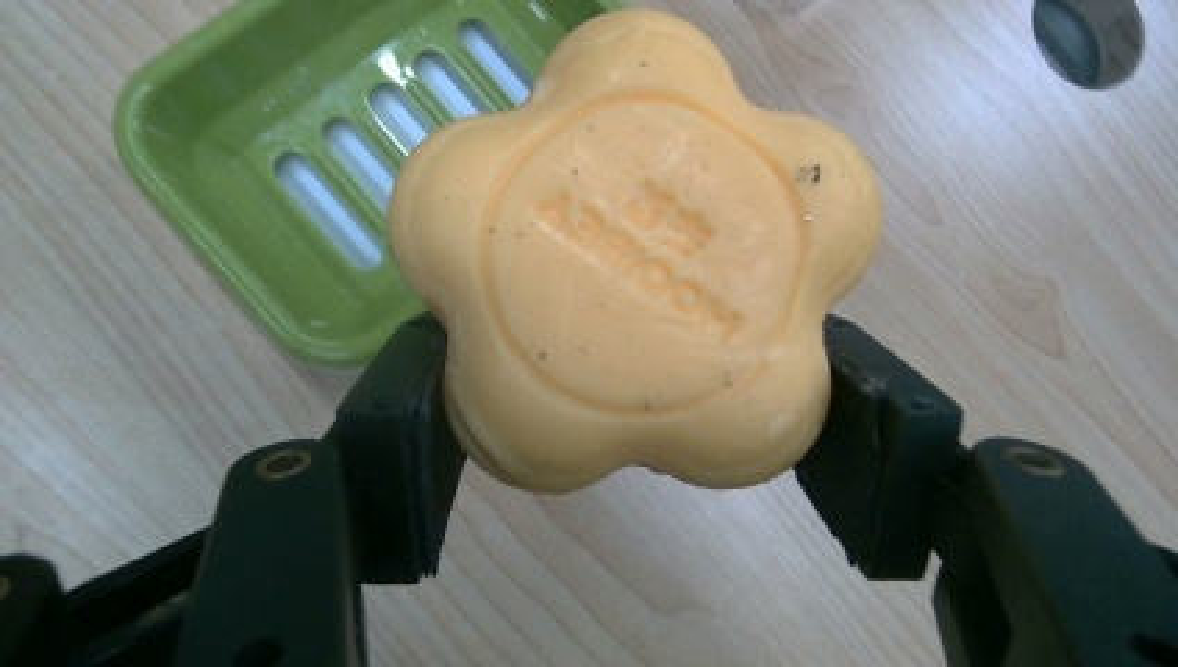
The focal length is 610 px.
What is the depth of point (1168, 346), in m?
0.20
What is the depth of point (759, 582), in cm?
18.0
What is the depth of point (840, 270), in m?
0.07
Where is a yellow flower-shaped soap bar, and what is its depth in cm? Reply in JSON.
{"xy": [634, 220], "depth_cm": 6.7}
